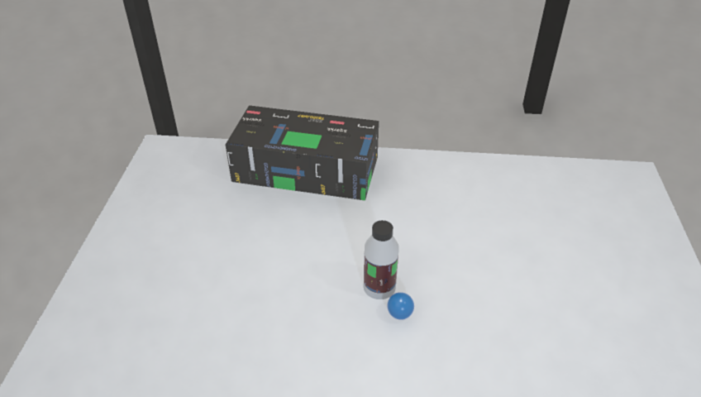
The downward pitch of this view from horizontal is 42 deg.
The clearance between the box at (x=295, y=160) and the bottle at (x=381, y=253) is 176 millimetres.
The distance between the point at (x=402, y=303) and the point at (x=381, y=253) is 79 millimetres.
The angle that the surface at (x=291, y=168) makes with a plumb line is 0 deg.
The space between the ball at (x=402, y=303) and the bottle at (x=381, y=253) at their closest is 15 millimetres.
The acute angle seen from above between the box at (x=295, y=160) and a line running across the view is 12 deg.
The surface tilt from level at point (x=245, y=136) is 0 deg.
